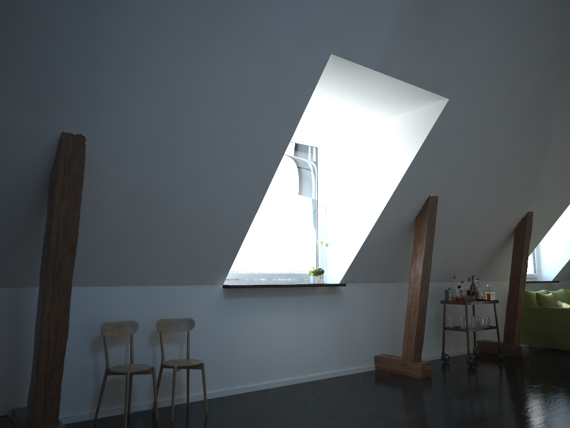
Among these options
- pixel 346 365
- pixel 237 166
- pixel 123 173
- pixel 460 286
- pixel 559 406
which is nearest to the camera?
pixel 123 173

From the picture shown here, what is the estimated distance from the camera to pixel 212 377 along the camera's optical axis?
422 centimetres

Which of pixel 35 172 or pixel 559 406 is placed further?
pixel 559 406

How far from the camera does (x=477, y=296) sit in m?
5.98

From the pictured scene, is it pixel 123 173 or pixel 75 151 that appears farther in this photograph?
pixel 123 173

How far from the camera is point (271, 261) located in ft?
68.7

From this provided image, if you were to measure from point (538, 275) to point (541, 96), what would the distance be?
4.49 m

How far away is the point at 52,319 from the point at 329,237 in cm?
315

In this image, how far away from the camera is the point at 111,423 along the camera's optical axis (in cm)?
347

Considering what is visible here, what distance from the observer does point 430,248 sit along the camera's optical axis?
5.15m

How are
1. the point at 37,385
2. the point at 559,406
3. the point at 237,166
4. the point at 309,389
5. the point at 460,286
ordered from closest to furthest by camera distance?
the point at 37,385 → the point at 237,166 → the point at 559,406 → the point at 309,389 → the point at 460,286

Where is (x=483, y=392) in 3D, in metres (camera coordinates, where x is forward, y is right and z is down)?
(4.44, 1.78, 1.60)

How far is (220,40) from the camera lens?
3026 mm

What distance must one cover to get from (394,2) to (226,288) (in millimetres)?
2672

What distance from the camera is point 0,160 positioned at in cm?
281

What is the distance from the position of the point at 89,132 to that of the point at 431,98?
288 cm

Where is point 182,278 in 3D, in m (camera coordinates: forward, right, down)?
(4.08, -0.84, 0.53)

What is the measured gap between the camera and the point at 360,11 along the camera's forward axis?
134 inches

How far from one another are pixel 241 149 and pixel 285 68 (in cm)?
65

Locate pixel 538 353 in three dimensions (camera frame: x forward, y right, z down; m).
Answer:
(6.68, 3.43, 1.88)

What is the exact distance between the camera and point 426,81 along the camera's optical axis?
4.10m

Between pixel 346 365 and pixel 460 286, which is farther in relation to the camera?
pixel 460 286

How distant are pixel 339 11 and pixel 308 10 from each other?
25cm
